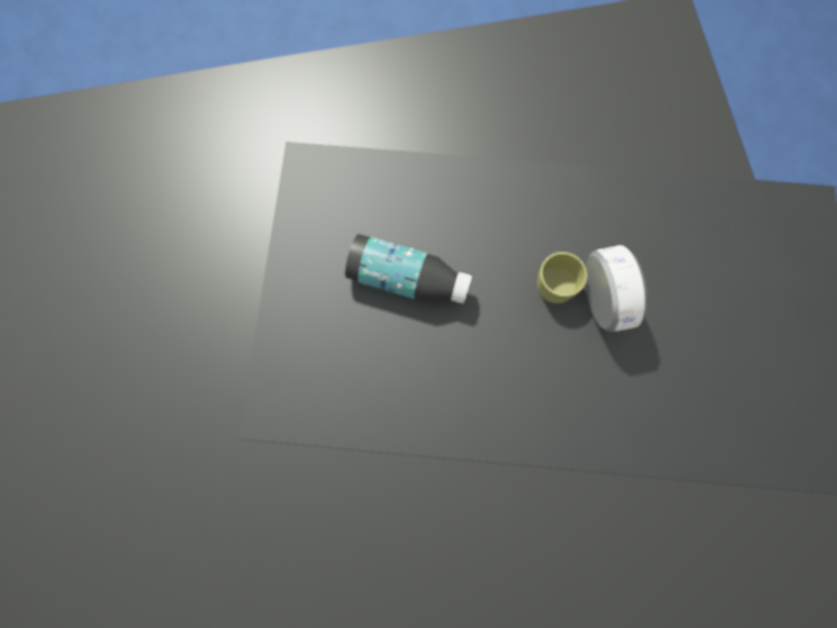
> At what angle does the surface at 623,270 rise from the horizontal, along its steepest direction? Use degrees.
around 10 degrees
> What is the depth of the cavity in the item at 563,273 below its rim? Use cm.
around 3.5 cm
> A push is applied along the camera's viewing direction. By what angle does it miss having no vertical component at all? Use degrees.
around 75 degrees
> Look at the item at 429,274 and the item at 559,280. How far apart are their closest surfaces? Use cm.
around 7.2 cm
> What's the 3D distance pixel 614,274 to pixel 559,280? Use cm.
around 9.0 cm
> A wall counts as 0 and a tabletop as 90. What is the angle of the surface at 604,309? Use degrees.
around 0 degrees
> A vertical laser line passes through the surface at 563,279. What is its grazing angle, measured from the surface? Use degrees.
around 90 degrees
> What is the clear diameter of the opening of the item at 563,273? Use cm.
around 4.5 cm
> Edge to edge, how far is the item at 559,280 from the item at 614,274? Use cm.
around 0.5 cm
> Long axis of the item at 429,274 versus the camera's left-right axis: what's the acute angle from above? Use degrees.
around 17 degrees
